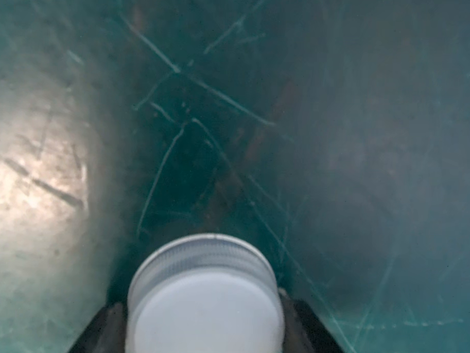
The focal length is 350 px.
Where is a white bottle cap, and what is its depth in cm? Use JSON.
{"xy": [203, 304], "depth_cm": 8.1}
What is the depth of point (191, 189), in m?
0.085
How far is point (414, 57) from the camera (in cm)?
8.1
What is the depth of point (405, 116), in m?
0.085
